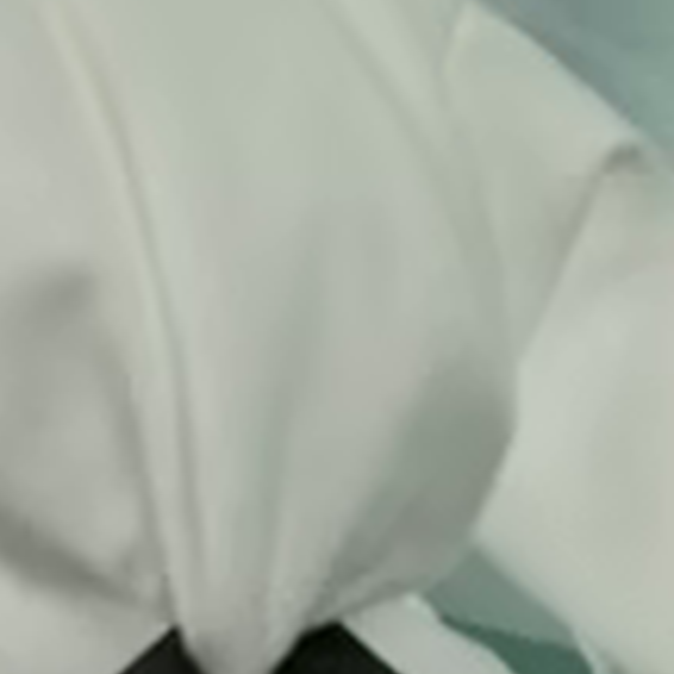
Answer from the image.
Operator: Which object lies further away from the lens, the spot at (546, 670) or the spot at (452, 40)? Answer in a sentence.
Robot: I'd go with the spot at (546, 670).
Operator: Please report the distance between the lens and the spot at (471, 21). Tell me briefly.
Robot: 21.0 centimetres or so.
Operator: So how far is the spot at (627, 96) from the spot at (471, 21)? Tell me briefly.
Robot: roughly 2.5 centimetres
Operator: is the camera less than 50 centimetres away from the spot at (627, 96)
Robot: yes
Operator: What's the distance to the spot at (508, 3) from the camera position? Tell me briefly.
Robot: Somewhere near 21.3 centimetres.
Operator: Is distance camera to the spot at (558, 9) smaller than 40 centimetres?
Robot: yes
